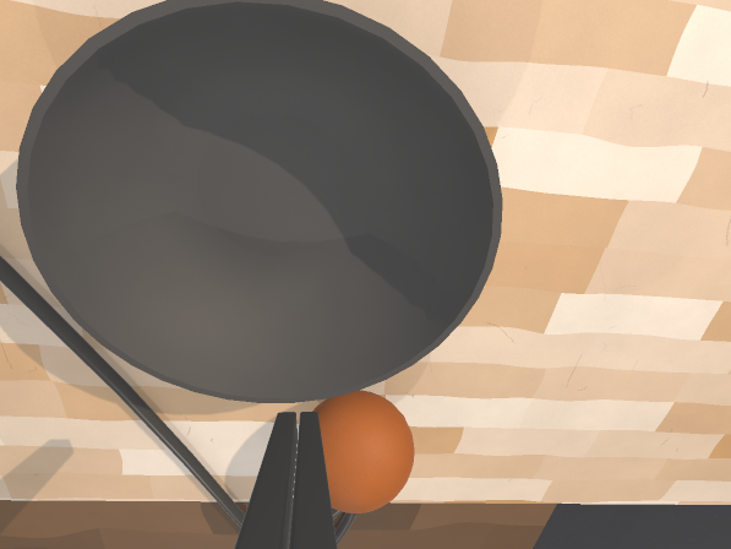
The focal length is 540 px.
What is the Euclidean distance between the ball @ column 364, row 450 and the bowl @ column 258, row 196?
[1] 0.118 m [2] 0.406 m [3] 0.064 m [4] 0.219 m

[1]

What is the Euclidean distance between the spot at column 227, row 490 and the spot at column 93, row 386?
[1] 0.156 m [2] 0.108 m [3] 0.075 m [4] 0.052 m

[2]

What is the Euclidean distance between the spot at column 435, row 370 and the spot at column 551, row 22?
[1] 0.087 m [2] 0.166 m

[2]

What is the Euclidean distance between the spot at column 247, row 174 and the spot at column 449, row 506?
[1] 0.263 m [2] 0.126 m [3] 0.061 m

[1]

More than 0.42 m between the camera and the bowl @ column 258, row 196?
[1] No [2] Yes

[1]

